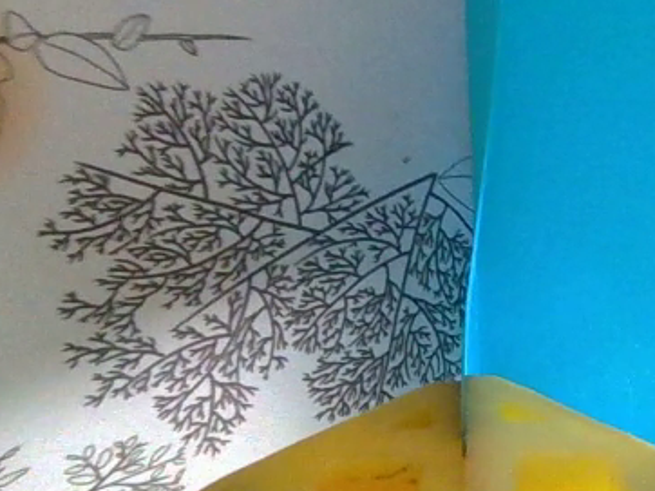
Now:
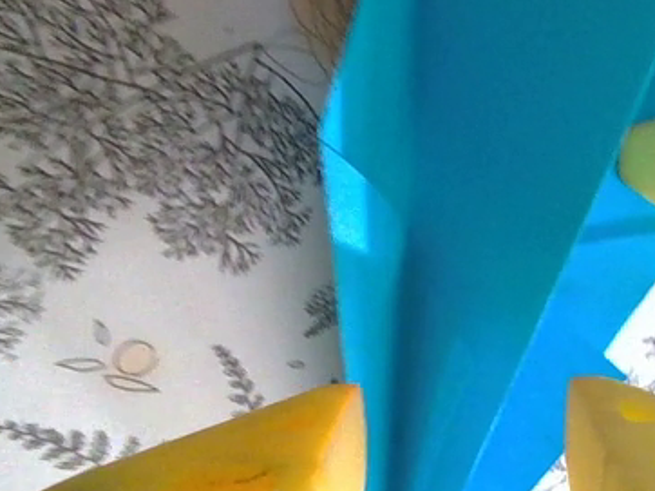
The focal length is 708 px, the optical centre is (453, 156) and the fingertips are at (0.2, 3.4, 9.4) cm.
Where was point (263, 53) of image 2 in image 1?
[437, 184]
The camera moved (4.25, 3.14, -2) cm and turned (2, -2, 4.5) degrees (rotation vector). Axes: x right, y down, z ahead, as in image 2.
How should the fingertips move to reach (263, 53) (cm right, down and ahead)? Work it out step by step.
In image 1: (437, 184)
Lens distortion: small
Corrected for the turn = (437, 184) rotated by (-2, 2, -4.5) degrees = (465, 209)
Shift in x = 465 - 263 = 202 px
Pixels from centre = 465 - 453 = 12 px
Depth = (focal length * move right - pixels from centre * move ahead) / shift = (708 * 4.25 - 12 * (-2)) / 202 = (3009 - (-24)) / 202 = 3033 / 202 = 15.0 cm
Right of the camera = (x - centre x) * depth / focal length = (263 - 453) * 15.0 / 708 = -4.0 cm
Down from the camera = (y - centre y) * depth / focal length = (53 - 156) * 15.0 / 708 = -2.2 cm
Offset = (right, down, depth) - fingertips = (-4.0, -2.2, 15.0) - (0.2, 3.4, 9.4) = (-4.2, -5.6, 5.6) cm
If I closed now, would that point be between the fingertips? no
